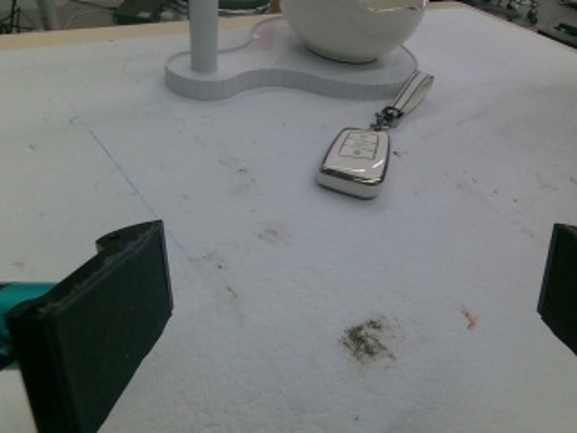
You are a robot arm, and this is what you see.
### Could you figure out which of pixel (512, 58) and the fob at pixel (357, 161) is farther away?
Options: the fob at pixel (357, 161) | pixel (512, 58)
pixel (512, 58)

### For this image, determine the depth of pixel (208, 385).
Options: 14.5cm | 7.1cm
14.5cm

### From this vantage point, how far off is pixel (215, 123)?
Options: 27.6cm | 16.5cm
27.6cm

### Between pixel (242, 347) and pixel (469, 103), how much farther out is the latter?
Options: 21.0cm | 6.6cm | 11.8cm
21.0cm

### Is it pixel (437, 397) or pixel (289, 302) that's closer to the camera?
Options: pixel (437, 397) | pixel (289, 302)
pixel (437, 397)

